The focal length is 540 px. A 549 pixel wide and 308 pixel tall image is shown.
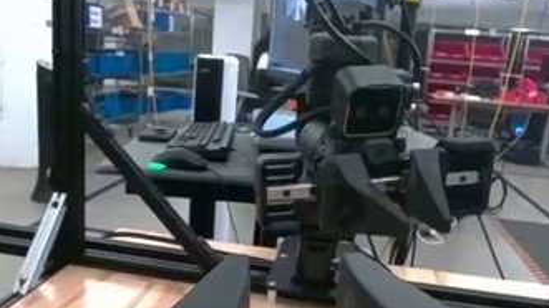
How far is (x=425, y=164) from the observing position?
0.392 meters

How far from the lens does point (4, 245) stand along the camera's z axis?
2.551ft

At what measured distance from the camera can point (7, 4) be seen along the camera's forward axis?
146.56 inches

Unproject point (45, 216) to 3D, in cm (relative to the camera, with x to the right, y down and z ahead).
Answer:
(-32.3, 8.7, 73.3)

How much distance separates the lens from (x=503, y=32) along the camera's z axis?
192.32 inches

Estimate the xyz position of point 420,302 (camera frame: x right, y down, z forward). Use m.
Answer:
(0.022, 0.023, 0.082)

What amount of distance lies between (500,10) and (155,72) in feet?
10.362

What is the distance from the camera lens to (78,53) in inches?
27.98

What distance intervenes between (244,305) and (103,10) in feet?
17.203

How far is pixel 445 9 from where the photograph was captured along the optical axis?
16.117 feet

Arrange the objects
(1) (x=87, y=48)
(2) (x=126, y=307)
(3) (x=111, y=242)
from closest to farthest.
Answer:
(2) (x=126, y=307) < (1) (x=87, y=48) < (3) (x=111, y=242)

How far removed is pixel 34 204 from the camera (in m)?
3.227

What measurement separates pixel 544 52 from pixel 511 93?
1.460 feet

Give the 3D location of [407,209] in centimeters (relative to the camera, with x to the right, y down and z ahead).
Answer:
(9.8, 4.2, 40.2)

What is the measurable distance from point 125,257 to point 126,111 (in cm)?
450.2

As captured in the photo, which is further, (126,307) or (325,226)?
(126,307)

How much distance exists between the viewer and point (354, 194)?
1.250 ft

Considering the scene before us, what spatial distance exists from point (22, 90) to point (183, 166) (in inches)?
126.79

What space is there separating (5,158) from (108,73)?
1355 millimetres

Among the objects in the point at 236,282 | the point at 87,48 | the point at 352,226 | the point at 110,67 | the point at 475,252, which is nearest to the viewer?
the point at 236,282

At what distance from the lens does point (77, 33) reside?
70.5 cm

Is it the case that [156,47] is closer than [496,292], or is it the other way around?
[496,292]

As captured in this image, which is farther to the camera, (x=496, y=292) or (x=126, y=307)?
(x=496, y=292)
